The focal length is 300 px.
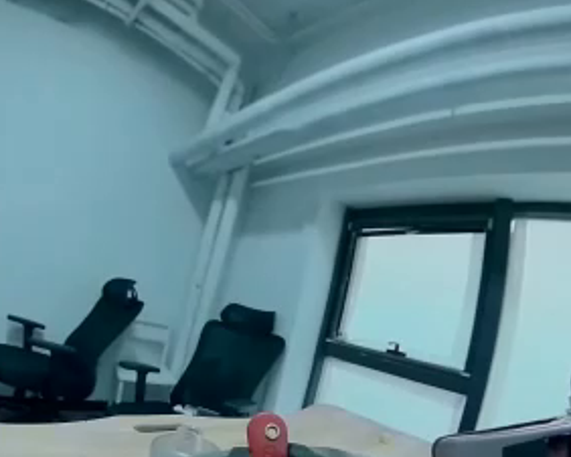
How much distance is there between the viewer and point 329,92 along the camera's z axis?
1.36 metres

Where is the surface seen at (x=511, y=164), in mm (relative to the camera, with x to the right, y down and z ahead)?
(959, -308, 1195)

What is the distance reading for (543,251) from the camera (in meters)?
1.25

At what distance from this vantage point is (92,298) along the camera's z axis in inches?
68.71

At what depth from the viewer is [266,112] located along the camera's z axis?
1.58m

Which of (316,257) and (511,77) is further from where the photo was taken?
(316,257)

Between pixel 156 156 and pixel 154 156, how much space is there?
0.055 ft

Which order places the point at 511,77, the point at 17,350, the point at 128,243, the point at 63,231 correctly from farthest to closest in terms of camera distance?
1. the point at 128,243
2. the point at 63,231
3. the point at 17,350
4. the point at 511,77

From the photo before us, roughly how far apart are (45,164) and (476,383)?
8.637 ft

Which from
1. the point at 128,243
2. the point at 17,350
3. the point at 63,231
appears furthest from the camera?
the point at 128,243

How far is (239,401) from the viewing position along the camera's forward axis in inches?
42.25

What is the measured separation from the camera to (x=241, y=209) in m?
2.36

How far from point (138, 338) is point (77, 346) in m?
0.52

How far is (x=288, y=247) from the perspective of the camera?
188.1cm

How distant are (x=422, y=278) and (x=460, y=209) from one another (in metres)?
0.42

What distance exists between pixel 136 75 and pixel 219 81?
2.042 ft

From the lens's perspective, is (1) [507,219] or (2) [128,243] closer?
(1) [507,219]

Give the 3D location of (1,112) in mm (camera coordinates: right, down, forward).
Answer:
(-1672, -805, 1432)

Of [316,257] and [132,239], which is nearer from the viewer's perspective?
[316,257]

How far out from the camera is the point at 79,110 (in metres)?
1.81

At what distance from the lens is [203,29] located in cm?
199.6

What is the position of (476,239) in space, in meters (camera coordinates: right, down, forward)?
(0.982, 0.024, 1.475)

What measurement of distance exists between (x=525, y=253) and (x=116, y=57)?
281.4 cm
